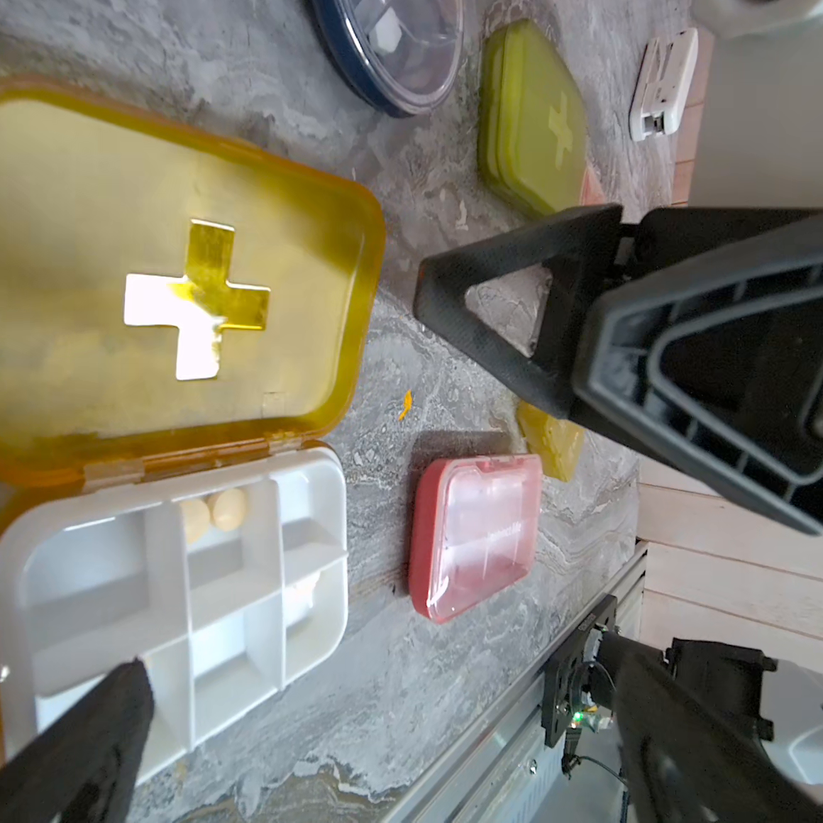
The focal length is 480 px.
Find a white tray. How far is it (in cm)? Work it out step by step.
Pixel: (169, 584)
Edge pixels: (145, 483), (198, 745)
Size in pixels = sqrt((198 - 145)**2 + (745 - 483)**2) = 267 px
True size ~ 6.3 cm
Depth = focal length * true size / size in pixels = 480 * 6.3 / 267 = 11.3 cm
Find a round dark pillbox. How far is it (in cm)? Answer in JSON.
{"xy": [391, 31], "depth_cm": 15.4}
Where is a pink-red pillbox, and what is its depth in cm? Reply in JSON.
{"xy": [475, 532], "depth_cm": 21.6}
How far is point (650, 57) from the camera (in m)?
0.442
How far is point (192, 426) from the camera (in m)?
0.130
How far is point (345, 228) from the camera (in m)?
0.168
